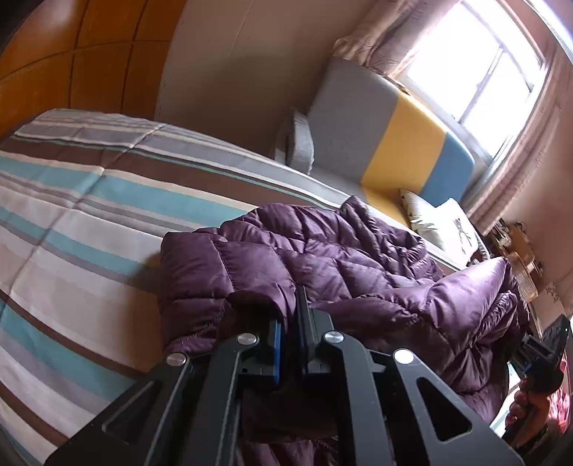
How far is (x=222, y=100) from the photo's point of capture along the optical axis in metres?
1.182

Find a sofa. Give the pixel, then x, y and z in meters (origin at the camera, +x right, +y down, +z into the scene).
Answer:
(394, 139), at (0.548, -0.476, 0.970)

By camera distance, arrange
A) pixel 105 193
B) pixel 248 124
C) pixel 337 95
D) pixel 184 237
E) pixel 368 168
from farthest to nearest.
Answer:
pixel 248 124, pixel 368 168, pixel 337 95, pixel 105 193, pixel 184 237

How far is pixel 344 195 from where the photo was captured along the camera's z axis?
38.1 centimetres

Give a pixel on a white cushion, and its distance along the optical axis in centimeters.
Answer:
(442, 221), 80.1 centimeters

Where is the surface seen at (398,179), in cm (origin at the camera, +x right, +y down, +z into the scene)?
(60.7, -29.3, 108.0)

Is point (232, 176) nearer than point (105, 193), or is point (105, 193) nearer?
point (105, 193)

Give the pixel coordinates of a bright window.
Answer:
(474, 66)

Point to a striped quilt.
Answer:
[63, 221]

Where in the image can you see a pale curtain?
(387, 25)

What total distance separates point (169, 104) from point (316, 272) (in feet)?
5.262

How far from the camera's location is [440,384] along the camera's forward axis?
47 mm

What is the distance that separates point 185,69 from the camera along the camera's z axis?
1.038 meters

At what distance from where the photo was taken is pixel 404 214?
104.6 centimetres

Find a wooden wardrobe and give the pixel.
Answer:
(63, 48)

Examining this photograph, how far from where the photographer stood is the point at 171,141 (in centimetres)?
31.9

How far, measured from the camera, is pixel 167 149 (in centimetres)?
29.8

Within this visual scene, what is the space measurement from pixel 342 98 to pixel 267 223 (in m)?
0.941

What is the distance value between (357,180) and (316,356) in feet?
3.641

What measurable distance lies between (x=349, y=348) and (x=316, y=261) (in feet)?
0.410

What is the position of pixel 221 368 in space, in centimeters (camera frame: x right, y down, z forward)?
(-2.1, 4.3, 5.9)

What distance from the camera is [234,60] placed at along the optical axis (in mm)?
1012

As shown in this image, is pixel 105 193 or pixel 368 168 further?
pixel 368 168
